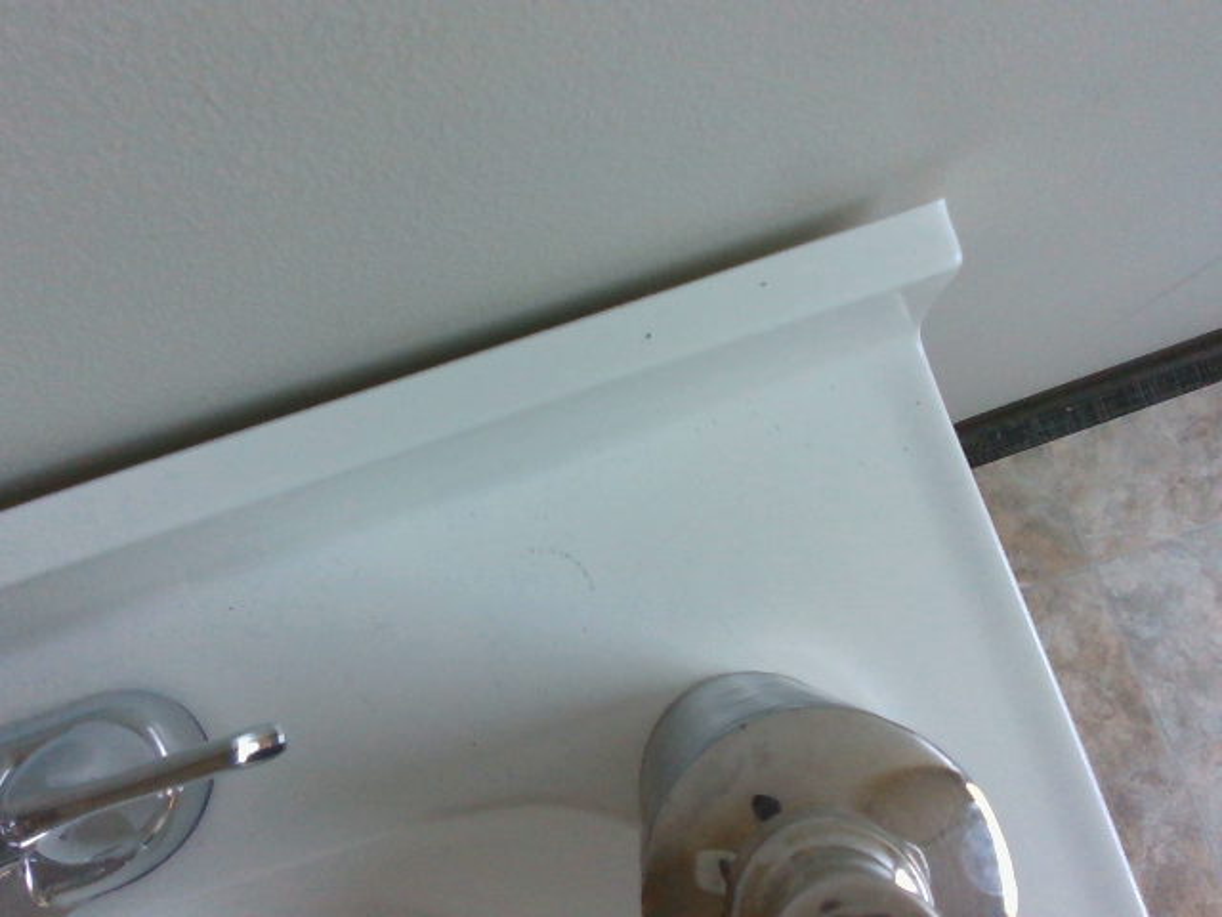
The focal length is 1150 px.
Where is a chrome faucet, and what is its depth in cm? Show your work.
Pixel: (79, 822)
Edge pixels: (103, 694), (162, 860)
Span in the image = sqrt((162 - 103)**2 + (860 - 694)**2) = 176 px
True span ~ 4.8 cm
Depth = focal length * true span / span in the image = 1150 * 4.8 / 176 = 31.4 cm
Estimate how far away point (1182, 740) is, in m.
1.197
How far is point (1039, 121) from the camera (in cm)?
28.1
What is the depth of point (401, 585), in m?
0.338
